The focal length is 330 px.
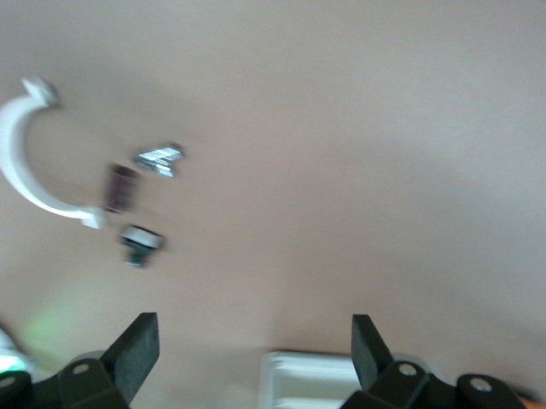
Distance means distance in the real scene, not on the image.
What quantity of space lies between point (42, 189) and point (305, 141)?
0.379 m

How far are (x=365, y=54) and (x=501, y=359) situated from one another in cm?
55.2

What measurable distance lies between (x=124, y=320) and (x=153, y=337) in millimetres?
480

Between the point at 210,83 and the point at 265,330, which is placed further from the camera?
the point at 265,330

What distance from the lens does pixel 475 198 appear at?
0.447 metres

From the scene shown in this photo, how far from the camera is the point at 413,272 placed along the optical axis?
499 millimetres

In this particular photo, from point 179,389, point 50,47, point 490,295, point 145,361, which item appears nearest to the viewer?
point 145,361

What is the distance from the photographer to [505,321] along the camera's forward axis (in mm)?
530

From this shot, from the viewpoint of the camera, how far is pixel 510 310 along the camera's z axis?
52.1 cm

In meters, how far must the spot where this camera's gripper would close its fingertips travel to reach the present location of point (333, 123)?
0.314

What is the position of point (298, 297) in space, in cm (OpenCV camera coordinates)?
(3.6, 14.3, 52.8)

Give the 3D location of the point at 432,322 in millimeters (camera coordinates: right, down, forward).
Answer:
(258, 188, 538)

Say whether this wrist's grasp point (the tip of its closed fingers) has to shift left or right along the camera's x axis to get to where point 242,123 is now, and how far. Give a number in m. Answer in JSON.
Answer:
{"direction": "left", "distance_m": 0.032}

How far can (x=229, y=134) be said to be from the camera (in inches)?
16.77

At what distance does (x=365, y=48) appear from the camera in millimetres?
381

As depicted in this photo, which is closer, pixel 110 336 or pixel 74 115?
pixel 74 115

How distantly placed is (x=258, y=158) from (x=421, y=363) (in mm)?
455

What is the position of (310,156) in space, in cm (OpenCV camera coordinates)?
(4.6, -6.8, 43.3)

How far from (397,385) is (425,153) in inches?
15.12

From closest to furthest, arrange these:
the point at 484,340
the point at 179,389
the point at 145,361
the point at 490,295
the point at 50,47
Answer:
the point at 145,361 → the point at 50,47 → the point at 490,295 → the point at 484,340 → the point at 179,389

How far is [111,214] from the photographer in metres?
0.478

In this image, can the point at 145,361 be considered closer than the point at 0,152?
Yes

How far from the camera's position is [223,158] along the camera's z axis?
0.439 m

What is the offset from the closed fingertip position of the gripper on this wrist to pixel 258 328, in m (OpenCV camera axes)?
(-0.018, 0.141, 0.392)

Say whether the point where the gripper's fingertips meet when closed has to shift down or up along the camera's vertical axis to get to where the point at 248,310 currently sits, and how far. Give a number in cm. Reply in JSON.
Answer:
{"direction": "down", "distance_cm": 10.6}

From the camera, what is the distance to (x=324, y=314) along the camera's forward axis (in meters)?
0.540

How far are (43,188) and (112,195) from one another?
0.114 m
